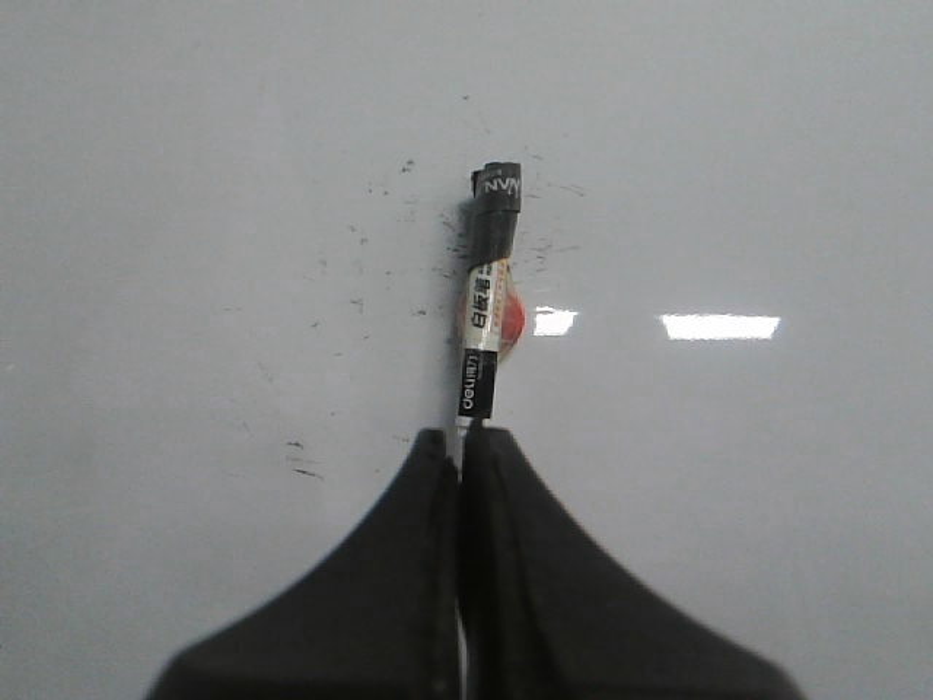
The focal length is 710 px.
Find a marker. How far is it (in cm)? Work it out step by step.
Position in the image: (487, 266)
Opposite edges: (465, 296), (508, 298)
Size in pixels = √((508 - 465)² + (298 - 296)²) = 43 px
Real size ≈ 1.6 cm
Depth = focal length × real size / size in pixels = 710 × 1.6 / 43 = 26.4 cm
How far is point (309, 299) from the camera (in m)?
0.323
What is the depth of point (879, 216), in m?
0.320
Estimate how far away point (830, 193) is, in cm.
32.1
